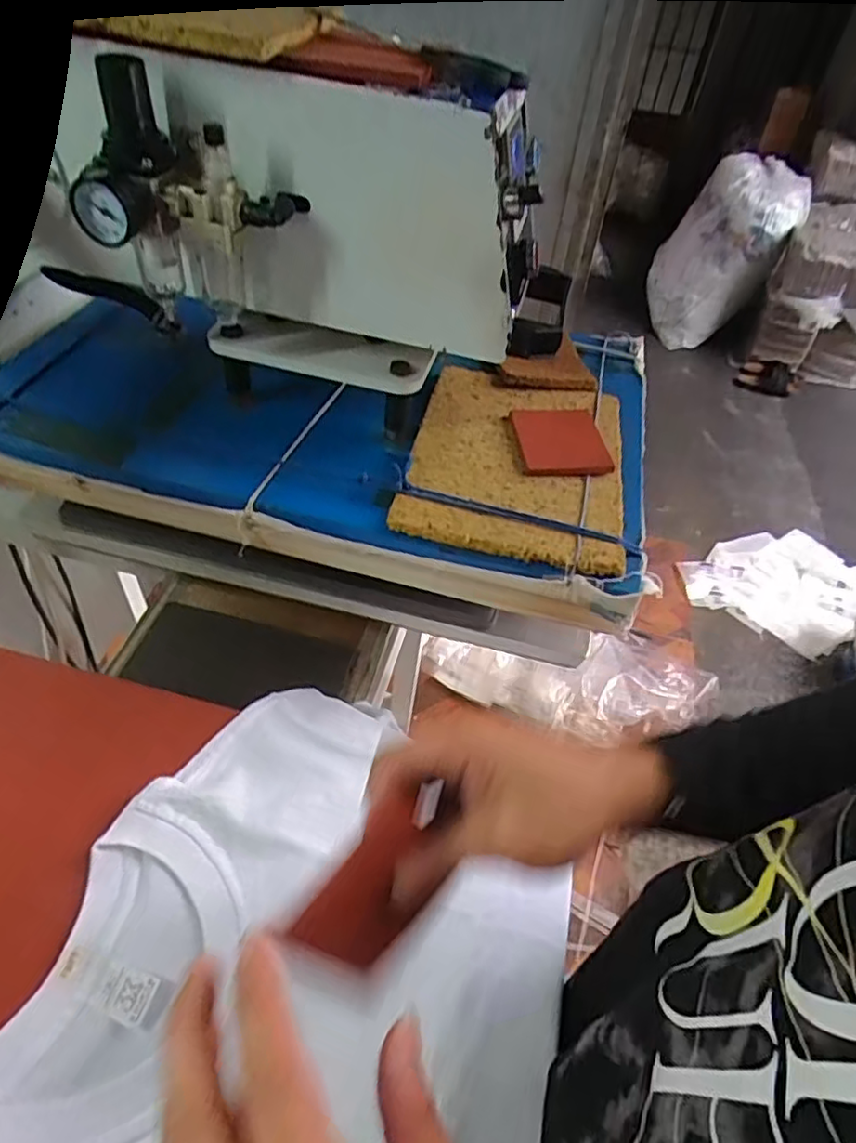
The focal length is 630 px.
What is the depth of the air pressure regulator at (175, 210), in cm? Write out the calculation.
Edge pixels: (95, 55), (293, 219)
True size ≈ 17.3 cm
Size in pixels = √((293 − 95)² + (219 − 55)²) = 257 px
Depth = focal length × true size ÷ size in pixels = 630 × 17.3 ÷ 257 = 42.4 cm
